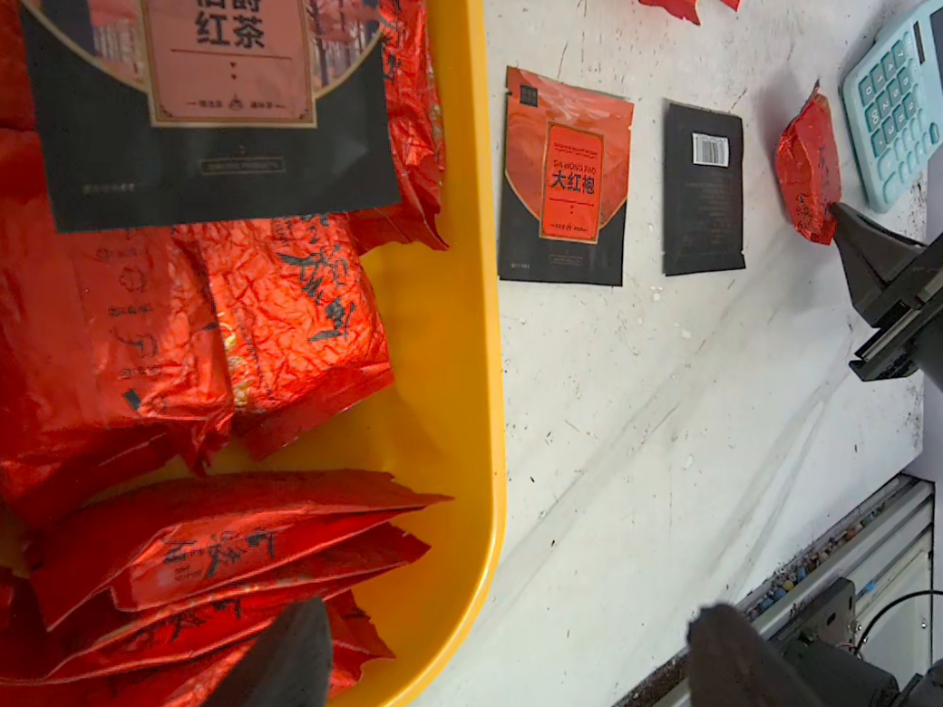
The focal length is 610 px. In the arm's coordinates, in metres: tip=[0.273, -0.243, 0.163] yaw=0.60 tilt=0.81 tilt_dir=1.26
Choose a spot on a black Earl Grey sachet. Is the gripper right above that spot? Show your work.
Black Earl Grey sachet: at (199, 19)
Going straight down, the gripper lands at: (294, 484)
Gap right in the picture ≈ -0.026 m
Gap up in the picture ≈ 0.110 m
Picture right, in the arm's axes = (cos(yaw), sin(yaw)) = (cos(0.60), sin(0.60)) = (0.825, 0.565)
Picture up, in the arm's axes = (-sin(yaw), cos(yaw)) = (-0.565, 0.825)
Move = gap right × picture right + gap up × picture up = -0.026 × (0.825, 0.565) + 0.110 × (-0.565, 0.825) = (-0.084, 0.076) m
Goal = tip + move = (0.273, -0.243) + (-0.084, 0.076) = (0.189, -0.167) m
Distance to move = √((-0.084)² + 0.076²) = 0.113 m
Lined up (within 0.02 m)? 0.113 ≥ 0.02, so no
